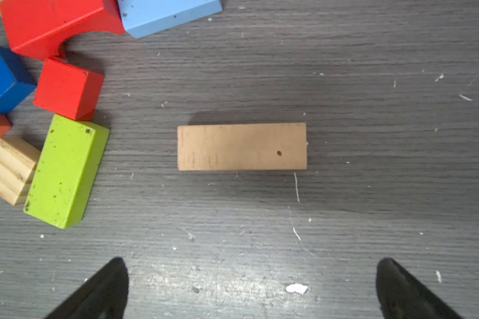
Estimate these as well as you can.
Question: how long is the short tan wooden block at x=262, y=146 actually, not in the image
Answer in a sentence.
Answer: The physical length of the short tan wooden block at x=262, y=146 comes to roughly 0.073 m.

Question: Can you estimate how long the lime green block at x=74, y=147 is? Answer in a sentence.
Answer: The real-world length of the lime green block at x=74, y=147 comes to approximately 0.063 m.

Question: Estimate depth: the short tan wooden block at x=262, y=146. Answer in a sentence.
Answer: The camera depth at the short tan wooden block at x=262, y=146 is 0.143 m.

